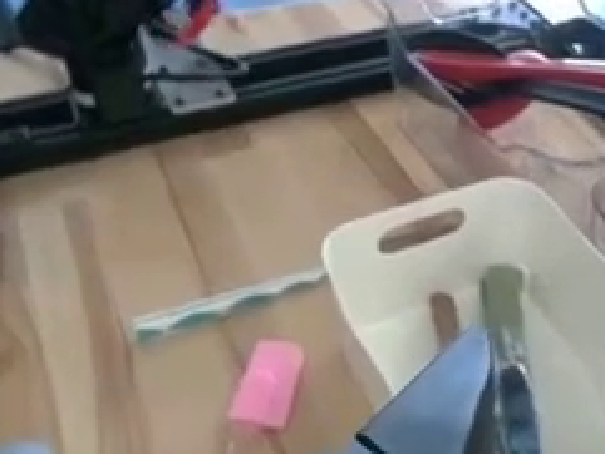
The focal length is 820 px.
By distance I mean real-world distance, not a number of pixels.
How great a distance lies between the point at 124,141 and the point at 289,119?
0.414ft

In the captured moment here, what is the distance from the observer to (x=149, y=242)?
0.585 m

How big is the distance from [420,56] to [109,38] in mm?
221

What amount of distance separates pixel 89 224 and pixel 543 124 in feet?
1.153

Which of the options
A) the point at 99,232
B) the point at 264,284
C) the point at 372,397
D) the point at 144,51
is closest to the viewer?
the point at 372,397

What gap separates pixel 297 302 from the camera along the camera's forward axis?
529mm

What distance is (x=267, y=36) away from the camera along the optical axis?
78.4cm

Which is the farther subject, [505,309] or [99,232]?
[99,232]

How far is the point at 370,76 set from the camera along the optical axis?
699 millimetres

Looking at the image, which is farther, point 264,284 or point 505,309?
point 264,284

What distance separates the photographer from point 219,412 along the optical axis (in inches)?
18.54

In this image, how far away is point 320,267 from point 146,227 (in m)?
0.128

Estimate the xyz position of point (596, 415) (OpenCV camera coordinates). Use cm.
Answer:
(16.4, 10.6, 43.7)

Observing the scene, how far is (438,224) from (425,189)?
107 millimetres

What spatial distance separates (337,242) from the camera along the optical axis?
461 mm

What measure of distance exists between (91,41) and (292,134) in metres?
0.158

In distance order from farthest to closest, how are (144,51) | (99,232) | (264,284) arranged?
1. (144,51)
2. (99,232)
3. (264,284)

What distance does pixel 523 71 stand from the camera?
0.556 metres

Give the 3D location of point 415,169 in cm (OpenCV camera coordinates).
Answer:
(8.7, -4.4, 62.4)

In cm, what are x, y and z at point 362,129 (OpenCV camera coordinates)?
(5.1, -7.9, 66.9)

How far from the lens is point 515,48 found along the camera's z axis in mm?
684

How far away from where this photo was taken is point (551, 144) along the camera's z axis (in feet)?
2.082
